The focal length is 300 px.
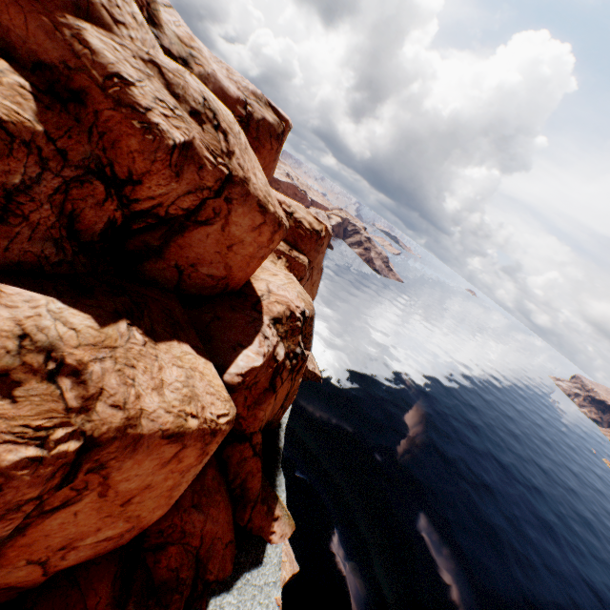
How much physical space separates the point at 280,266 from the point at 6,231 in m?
28.5

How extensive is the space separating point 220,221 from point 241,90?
12.8 m

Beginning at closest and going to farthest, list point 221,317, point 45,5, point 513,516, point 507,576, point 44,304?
point 44,304 → point 45,5 → point 221,317 → point 507,576 → point 513,516

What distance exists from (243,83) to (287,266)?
2052 centimetres

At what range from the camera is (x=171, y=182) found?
1623cm

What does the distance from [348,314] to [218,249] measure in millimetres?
60313

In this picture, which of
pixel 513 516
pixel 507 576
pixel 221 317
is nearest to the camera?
pixel 221 317

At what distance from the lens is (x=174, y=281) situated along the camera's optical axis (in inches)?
869

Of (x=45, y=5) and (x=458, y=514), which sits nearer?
(x=45, y=5)

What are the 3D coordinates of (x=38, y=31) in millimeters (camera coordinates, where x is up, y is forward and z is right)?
(10898, 12172, -10631)

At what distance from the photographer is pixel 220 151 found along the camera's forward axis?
18.9m

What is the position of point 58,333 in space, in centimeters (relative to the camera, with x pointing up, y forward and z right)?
(-104, 1124, -908)

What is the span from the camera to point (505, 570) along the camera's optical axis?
1577 inches

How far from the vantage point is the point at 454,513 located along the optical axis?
43000mm

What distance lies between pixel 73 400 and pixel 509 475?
76.5m

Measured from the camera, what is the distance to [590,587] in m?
47.5

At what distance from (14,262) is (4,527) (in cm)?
940

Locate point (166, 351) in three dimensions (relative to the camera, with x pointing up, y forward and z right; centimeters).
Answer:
(-238, 1569, -713)

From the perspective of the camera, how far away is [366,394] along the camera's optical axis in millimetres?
54281

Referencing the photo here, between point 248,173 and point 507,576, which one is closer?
point 248,173

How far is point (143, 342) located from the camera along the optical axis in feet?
48.0

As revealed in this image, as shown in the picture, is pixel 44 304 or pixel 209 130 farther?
pixel 209 130

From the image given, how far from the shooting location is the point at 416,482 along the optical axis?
43406 millimetres
